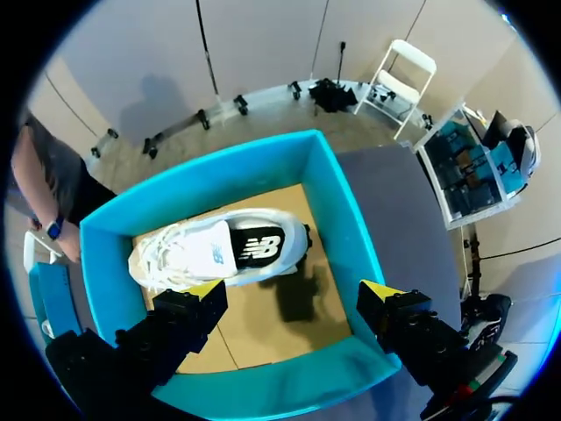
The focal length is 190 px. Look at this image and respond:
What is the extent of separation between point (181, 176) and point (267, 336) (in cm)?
26.2

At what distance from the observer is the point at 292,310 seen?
0.27 metres

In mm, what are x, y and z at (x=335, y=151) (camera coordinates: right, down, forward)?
(310, -472, 1273)

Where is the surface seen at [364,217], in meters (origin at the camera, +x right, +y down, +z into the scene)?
(0.131, 0.004, 0.324)

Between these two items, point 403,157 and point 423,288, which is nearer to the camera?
point 423,288

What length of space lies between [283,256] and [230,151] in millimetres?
121

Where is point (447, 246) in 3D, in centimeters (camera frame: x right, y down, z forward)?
(37.2, 7.3, 32.5)

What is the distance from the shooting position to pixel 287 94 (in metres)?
1.39

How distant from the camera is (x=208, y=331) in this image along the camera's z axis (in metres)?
0.08

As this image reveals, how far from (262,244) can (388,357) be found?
22.4 cm

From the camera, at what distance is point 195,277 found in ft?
0.59

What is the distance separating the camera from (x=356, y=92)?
148.7cm

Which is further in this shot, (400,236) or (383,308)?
(400,236)

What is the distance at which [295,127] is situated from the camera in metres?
1.30

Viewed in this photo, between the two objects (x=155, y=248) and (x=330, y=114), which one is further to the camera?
(x=330, y=114)

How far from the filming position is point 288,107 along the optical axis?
134.6 cm

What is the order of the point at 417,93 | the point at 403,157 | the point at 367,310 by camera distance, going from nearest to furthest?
the point at 367,310 < the point at 403,157 < the point at 417,93

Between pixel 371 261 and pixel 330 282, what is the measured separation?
0.453 feet

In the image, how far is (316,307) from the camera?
0.883 ft

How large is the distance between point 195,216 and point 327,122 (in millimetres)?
1371

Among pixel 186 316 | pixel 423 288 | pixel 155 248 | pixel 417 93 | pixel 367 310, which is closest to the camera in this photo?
pixel 186 316

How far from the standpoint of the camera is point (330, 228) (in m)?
0.24

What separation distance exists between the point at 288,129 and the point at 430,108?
1.68 meters
